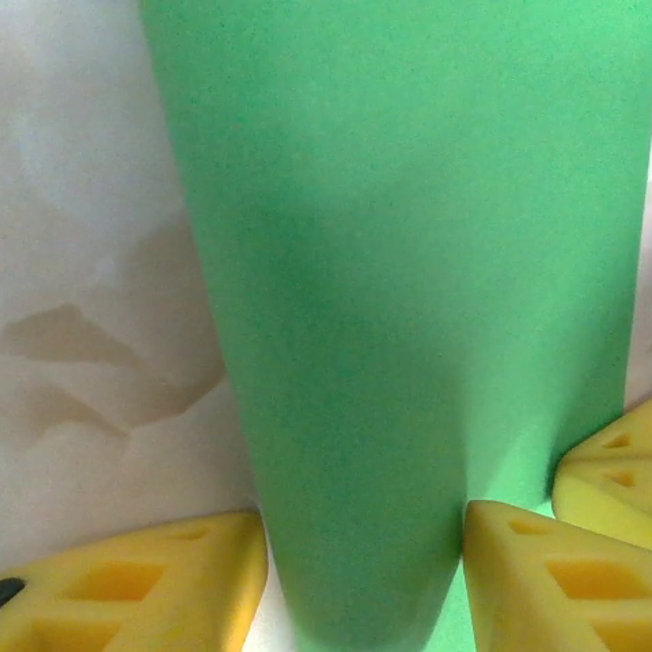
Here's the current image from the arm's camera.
**Question:** Ignoring left-right and up-down, how far ahead of the fingers along the approach axis is the green paper at pixel (416,175)?
**Answer:** roughly 0.9 cm

**Question:** For alignment with the green paper at pixel (416,175), how much vertical motion in the tool frame does the gripper need?
**Answer:** up by 5.8 cm

